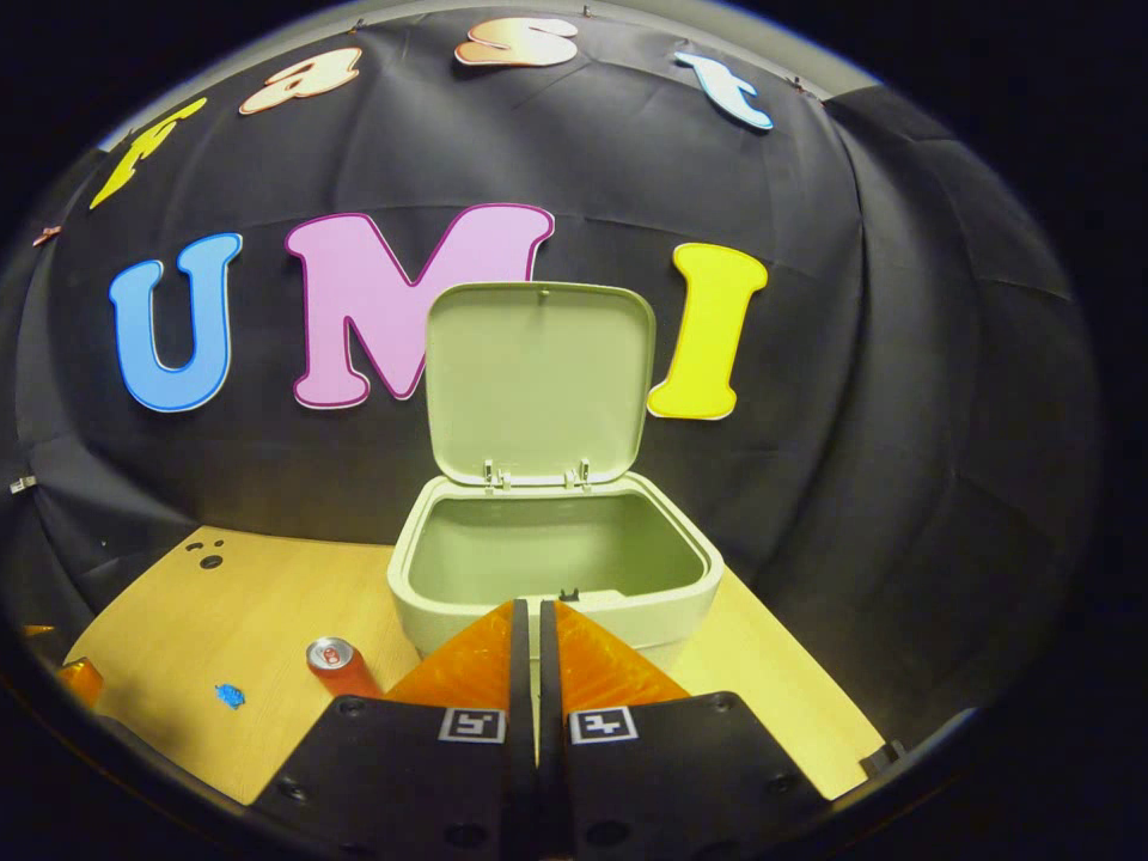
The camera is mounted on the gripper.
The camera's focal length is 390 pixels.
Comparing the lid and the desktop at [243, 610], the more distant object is the desktop.
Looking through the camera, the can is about 0.271 metres away.
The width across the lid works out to 0.189 metres.
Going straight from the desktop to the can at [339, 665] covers 0.316 metres.
